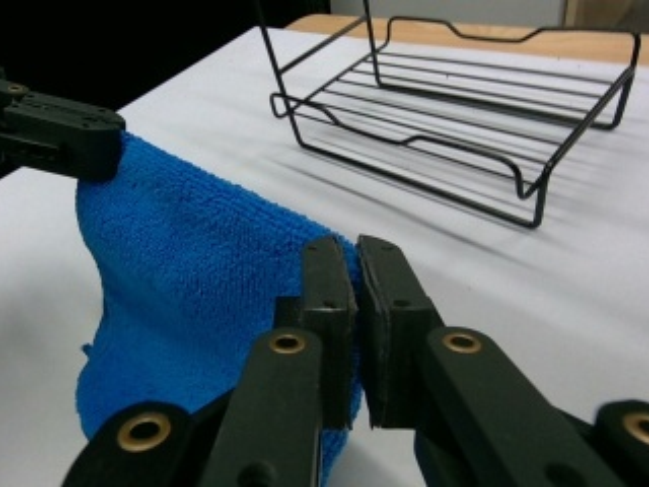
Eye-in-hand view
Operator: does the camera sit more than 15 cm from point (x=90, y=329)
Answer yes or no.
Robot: Yes.
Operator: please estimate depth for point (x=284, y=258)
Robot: 11.0 cm.
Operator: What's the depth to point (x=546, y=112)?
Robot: 32.1 cm.
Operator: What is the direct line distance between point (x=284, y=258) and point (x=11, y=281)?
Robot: 32.1 cm.
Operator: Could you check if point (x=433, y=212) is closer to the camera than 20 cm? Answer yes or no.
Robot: No.
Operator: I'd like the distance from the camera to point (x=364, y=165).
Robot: 32.6 cm.
